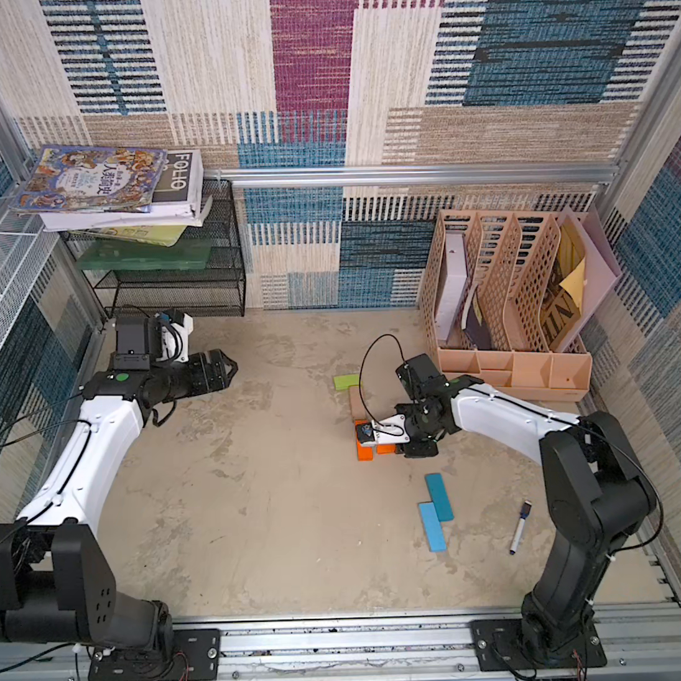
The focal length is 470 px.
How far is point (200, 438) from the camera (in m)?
1.005
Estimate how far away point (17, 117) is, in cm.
86.8
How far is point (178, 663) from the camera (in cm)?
74.0
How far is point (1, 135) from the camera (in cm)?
86.2
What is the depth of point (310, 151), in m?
0.937
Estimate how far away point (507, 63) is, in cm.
81.6
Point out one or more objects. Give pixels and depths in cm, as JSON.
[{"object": "dark notebook in organizer", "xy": [480, 338], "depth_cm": 111.8}, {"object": "colourful illustrated book", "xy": [59, 177], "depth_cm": 83.4}, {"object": "green folder on shelf", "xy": [114, 254], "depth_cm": 99.5}, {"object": "black wire mesh shelf", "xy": [194, 267], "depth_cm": 96.1}, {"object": "yellow paper in organizer", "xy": [574, 283], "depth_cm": 92.2}]
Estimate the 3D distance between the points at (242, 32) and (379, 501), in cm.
85.6
